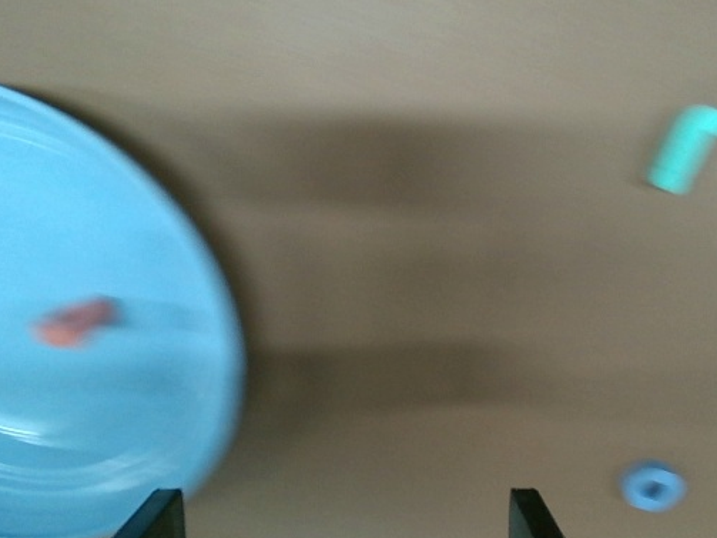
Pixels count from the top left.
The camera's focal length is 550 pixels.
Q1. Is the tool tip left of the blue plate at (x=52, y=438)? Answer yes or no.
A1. no

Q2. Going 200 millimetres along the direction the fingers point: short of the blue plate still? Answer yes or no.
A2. no

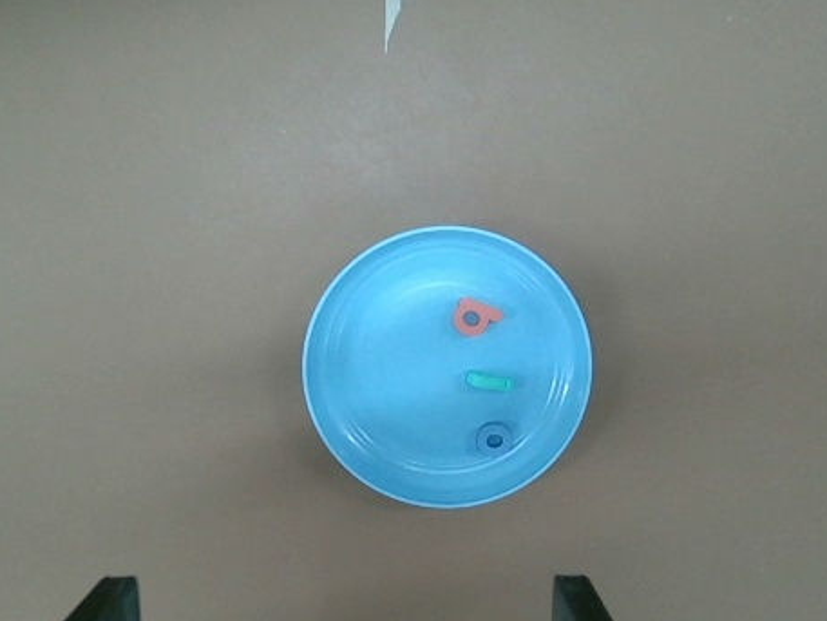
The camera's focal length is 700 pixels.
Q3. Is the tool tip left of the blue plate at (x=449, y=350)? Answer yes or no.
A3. yes

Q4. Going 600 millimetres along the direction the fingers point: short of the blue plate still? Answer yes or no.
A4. no

